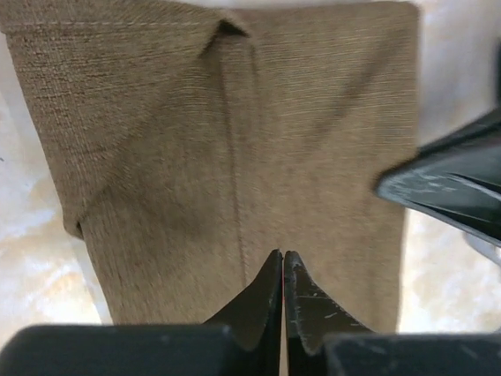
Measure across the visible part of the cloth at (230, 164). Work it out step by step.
True size ≈ 15.2 cm
Opposite edges: (48, 163), (391, 166)
Size in the image = sqrt((391 - 48)^2 + (166 - 163)^2) = 343 px
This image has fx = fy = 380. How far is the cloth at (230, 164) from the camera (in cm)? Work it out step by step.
Distance = focal length * true size / size in the image = 380 * 15.2 / 343 = 16.8 cm
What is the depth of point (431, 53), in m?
0.222
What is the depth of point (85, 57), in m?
0.122
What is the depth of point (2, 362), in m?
0.032
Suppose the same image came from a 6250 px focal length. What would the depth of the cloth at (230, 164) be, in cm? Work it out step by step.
Distance = focal length * true size / size in the image = 6250 * 15.2 / 343 = 277.0 cm
